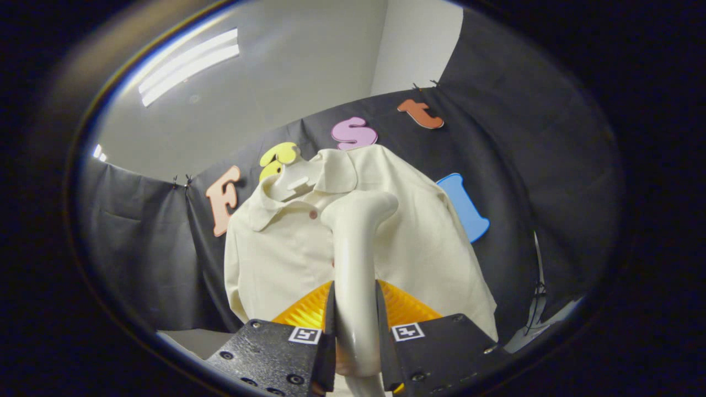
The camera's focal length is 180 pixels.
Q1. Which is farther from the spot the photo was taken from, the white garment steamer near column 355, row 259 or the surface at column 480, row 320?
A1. the surface at column 480, row 320

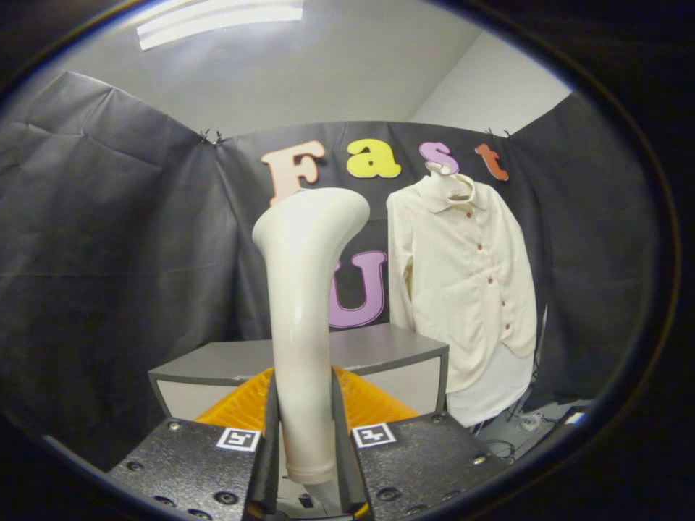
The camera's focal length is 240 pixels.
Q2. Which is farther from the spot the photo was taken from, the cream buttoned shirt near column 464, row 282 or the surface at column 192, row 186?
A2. the surface at column 192, row 186

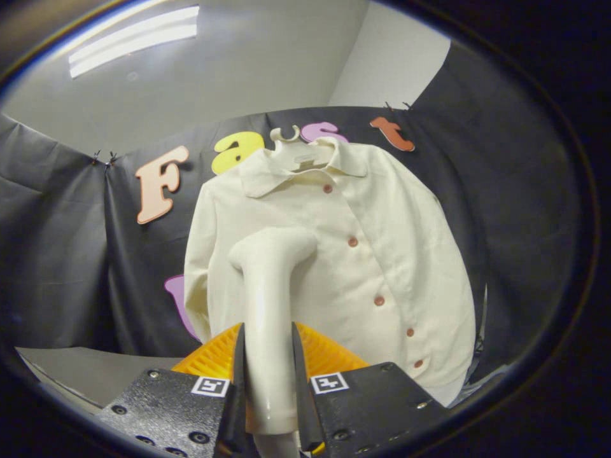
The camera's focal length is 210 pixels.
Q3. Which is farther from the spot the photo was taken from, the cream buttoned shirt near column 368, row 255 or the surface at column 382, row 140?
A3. the surface at column 382, row 140

